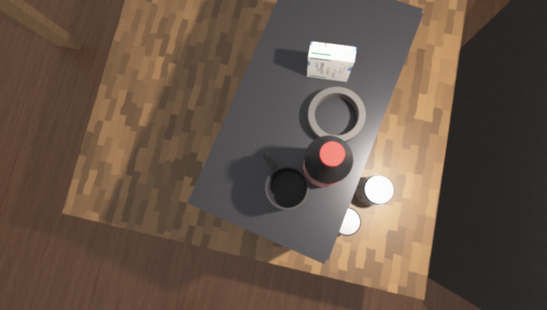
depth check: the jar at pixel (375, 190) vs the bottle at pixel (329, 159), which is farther jar
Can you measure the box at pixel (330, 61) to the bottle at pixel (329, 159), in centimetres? 19.6
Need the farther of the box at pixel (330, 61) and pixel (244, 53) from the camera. pixel (244, 53)
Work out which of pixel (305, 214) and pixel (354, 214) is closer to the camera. pixel (305, 214)
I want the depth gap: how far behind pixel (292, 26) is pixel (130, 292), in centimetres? 121.4
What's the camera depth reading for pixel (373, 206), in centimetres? 91.7
